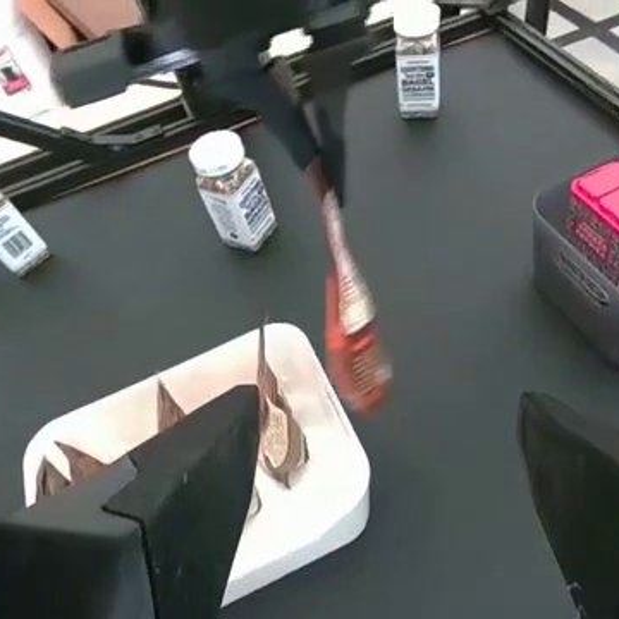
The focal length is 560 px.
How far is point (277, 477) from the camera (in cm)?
39.2
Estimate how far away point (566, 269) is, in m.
0.40
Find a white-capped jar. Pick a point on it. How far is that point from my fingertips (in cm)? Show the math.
Where the fingertips would meet: at (395, 407), depth ≈ 10.9 cm
White-capped jar: at (229, 179), depth ≈ 46.8 cm
Ahead = object depth - fingertip depth = 46.8 - 10.9 = 35.9 cm
Right of the fingertips ≈ -10.5 cm
Down from the fingertips ≈ -13.0 cm
Distance = sqrt(ahead^2 + right^2 + down^2) = sqrt(35.9^2 + (-10.5)^2 + (-13.0)^2) = 39.6 cm
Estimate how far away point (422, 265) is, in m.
0.49
